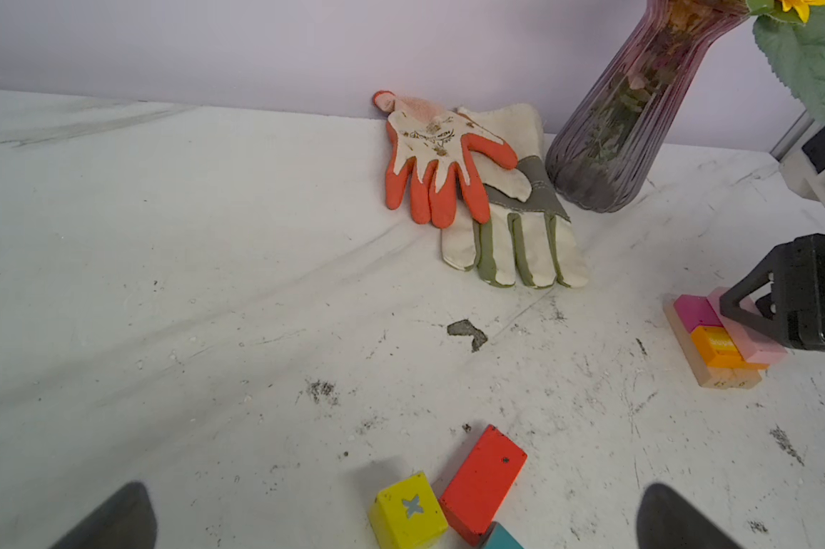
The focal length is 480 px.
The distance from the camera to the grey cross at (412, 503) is 25 centimetres.
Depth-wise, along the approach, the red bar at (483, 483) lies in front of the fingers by 13 centimetres.
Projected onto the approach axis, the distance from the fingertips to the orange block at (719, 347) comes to 24 centimetres.
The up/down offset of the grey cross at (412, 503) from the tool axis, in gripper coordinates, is 14 centimetres down.
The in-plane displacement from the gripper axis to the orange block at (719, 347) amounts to 26 centimetres to the right and 16 centimetres down.
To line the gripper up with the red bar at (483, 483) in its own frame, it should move 5 centimetres to the right and 16 centimetres down.
